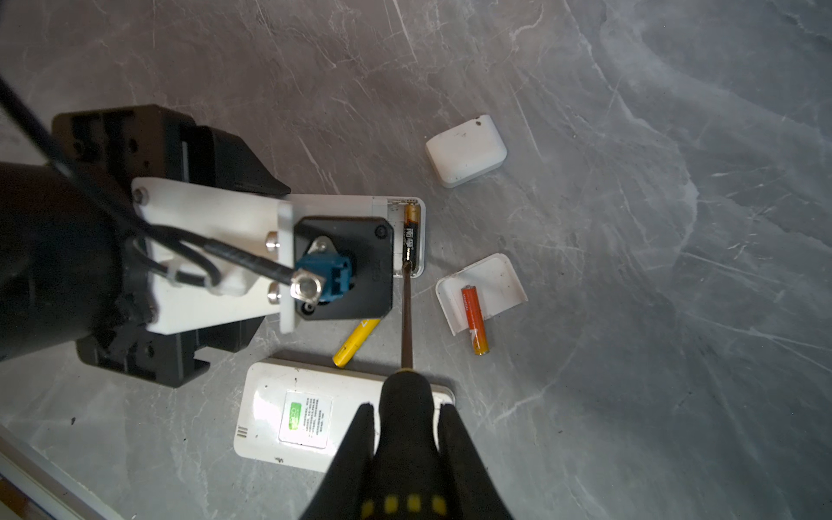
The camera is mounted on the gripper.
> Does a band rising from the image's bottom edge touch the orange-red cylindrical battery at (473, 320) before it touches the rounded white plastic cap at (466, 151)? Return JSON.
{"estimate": "yes"}
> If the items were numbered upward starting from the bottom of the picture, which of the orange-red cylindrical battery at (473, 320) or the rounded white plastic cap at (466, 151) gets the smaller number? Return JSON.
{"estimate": "the orange-red cylindrical battery"}
